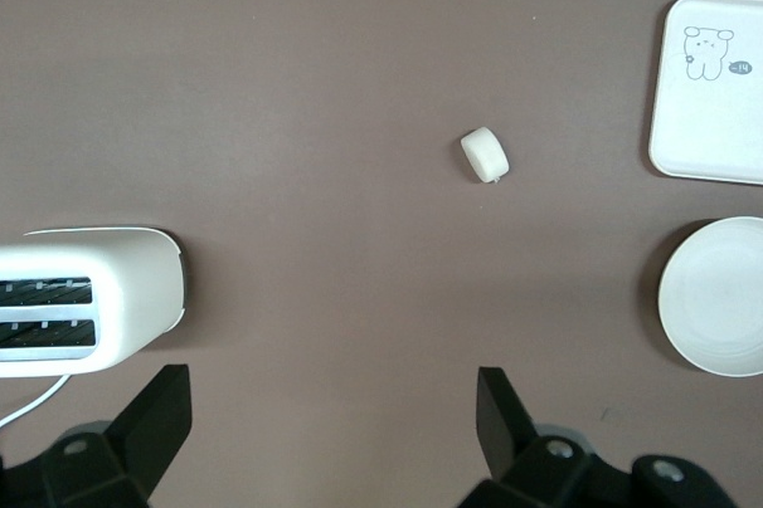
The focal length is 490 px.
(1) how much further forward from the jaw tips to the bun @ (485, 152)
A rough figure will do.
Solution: 41 centimetres
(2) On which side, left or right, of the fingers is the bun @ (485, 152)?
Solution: right
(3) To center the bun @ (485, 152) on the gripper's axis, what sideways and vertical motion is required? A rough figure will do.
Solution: 15 centimetres right, then 9 centimetres up
